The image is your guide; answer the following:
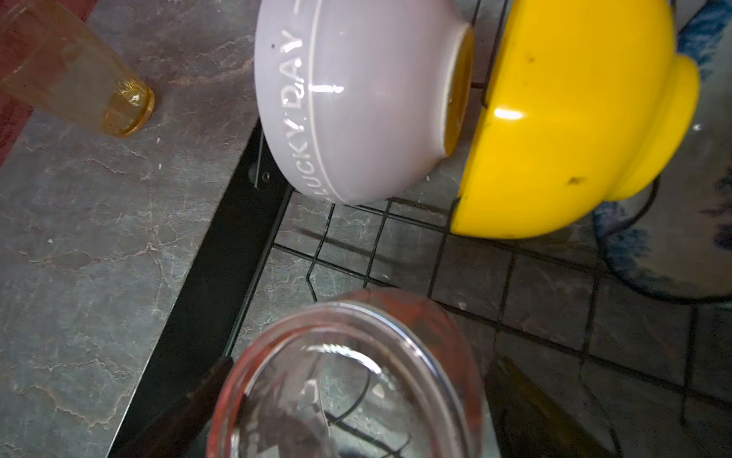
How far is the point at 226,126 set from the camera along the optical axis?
25.0 centimetres

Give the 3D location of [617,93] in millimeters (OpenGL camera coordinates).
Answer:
(67, 34, -76)

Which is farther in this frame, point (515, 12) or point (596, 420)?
point (596, 420)

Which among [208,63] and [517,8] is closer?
[517,8]

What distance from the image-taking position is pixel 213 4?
29.7 cm

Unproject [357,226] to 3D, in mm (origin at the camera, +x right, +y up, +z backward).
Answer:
(-7, 2, -195)

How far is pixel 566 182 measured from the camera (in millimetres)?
87

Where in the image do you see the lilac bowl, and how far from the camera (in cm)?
[353, 92], 9.4 cm

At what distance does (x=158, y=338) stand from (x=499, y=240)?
18.3cm

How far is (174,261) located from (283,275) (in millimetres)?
102

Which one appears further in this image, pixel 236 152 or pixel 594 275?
pixel 236 152

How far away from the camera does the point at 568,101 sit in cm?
7.6

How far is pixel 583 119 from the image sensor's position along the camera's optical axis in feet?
0.254

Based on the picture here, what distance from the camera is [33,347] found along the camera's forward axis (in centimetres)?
24.4

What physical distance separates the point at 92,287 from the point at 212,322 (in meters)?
0.180

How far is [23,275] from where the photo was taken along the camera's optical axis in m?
0.270

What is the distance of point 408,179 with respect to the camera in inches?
5.03

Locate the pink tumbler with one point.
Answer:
(342, 387)

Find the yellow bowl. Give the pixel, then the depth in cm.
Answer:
(570, 113), 7.7 cm
